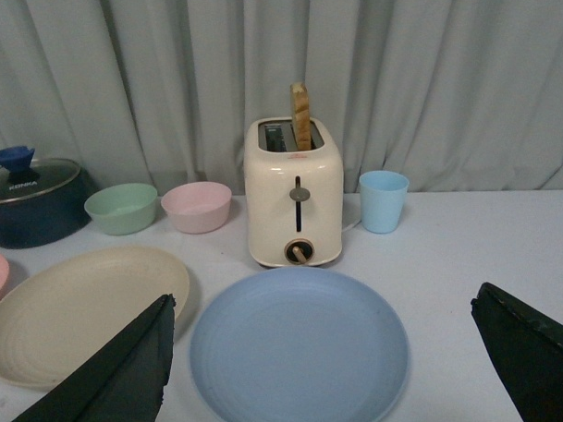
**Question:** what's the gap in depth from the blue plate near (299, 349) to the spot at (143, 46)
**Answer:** Around 17.1 cm

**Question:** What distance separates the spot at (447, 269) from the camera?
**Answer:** Around 51.9 cm

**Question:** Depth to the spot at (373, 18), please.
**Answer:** Around 55.3 cm

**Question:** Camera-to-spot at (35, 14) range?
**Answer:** Around 52.7 cm

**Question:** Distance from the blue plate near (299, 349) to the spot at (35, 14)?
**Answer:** Around 58.9 cm

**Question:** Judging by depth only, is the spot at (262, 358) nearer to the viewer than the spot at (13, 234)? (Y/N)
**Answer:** Y

